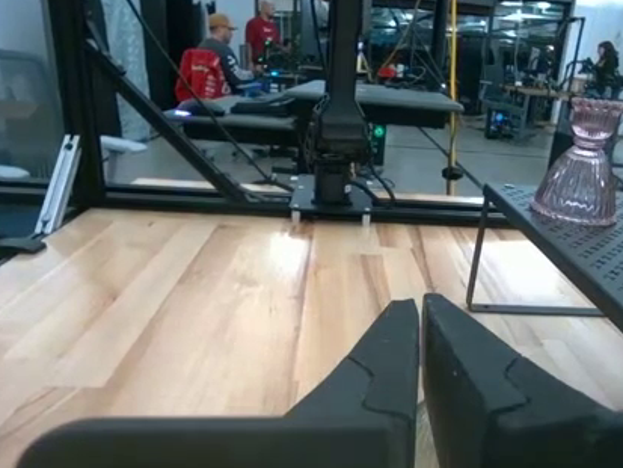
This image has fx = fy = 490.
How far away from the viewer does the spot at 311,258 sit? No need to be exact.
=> 62 cm.
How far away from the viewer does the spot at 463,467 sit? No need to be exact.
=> 7 cm.
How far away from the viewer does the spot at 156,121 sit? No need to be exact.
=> 73 cm.
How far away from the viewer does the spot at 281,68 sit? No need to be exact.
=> 408 cm.
